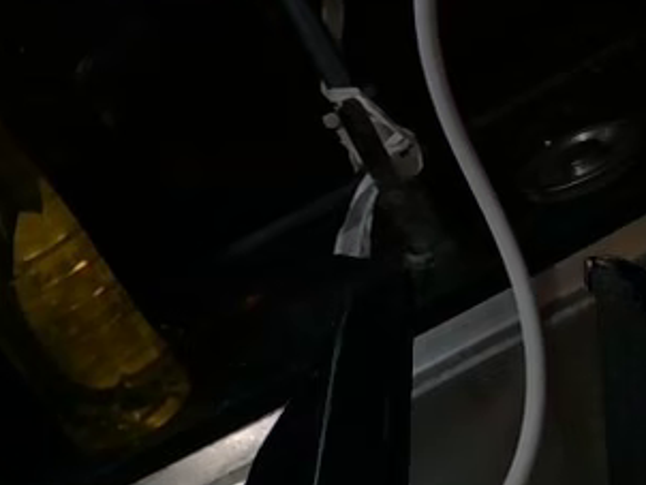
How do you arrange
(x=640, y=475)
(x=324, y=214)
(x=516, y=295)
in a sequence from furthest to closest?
1. (x=324, y=214)
2. (x=516, y=295)
3. (x=640, y=475)

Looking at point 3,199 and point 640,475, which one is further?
point 3,199

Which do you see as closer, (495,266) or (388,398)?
(388,398)

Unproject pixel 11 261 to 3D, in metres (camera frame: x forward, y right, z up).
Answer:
(0.497, -0.167, -0.009)

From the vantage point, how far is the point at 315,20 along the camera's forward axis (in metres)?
0.45

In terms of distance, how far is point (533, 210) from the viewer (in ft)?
1.56

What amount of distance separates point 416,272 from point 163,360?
0.15 metres

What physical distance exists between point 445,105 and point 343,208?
146 mm

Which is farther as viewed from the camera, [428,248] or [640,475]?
[428,248]

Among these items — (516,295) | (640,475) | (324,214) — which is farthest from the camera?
(324,214)

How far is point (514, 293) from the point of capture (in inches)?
17.15

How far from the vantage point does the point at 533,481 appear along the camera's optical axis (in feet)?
1.47

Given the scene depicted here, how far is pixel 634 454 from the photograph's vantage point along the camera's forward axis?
83mm

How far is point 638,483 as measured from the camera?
0.264ft

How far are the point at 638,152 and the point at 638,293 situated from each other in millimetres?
402

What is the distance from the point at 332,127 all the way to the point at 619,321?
38.1cm

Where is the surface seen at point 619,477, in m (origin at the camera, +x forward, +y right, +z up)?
(0.088, 0.030, -0.024)

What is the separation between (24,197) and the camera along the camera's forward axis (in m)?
0.48

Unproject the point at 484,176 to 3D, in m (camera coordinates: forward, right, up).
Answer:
(0.426, 0.080, 0.033)

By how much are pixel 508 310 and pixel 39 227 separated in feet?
0.83

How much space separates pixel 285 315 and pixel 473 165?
171mm

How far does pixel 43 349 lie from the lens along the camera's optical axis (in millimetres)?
519

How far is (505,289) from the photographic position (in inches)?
17.82
